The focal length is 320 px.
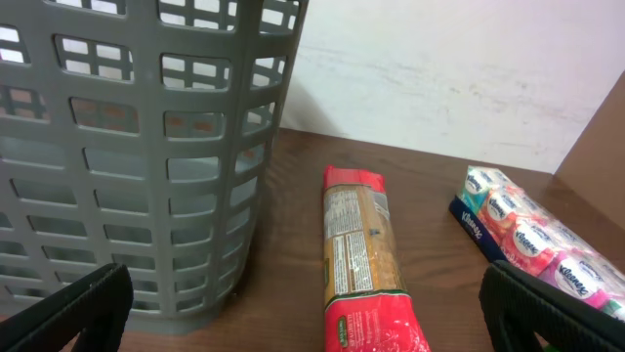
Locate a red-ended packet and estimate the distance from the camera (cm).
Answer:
(366, 264), 29.0 cm

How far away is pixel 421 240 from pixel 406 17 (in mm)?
366

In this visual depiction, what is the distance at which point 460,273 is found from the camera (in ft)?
1.19

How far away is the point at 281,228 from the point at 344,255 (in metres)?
0.10

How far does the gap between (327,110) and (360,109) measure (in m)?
0.06

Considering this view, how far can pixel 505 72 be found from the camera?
56.6cm

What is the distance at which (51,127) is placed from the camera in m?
0.13

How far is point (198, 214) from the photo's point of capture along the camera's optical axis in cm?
17.2

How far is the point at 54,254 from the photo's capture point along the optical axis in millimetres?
190

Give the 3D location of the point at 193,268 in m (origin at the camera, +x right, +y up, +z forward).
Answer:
(-0.073, -0.059, 0.199)

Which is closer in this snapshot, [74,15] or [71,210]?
[74,15]

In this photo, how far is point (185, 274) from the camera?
19.8 centimetres

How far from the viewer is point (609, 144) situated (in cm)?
56.8

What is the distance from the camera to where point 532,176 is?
2.108 ft

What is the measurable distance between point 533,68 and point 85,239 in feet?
2.27

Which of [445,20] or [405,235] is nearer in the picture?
[405,235]

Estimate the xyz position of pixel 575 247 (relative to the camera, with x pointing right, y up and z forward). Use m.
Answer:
(0.267, -0.074, 0.315)

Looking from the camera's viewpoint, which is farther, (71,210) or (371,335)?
(371,335)

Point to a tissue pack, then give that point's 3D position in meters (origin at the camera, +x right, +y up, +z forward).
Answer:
(532, 235), at (0.238, -0.064, 0.334)
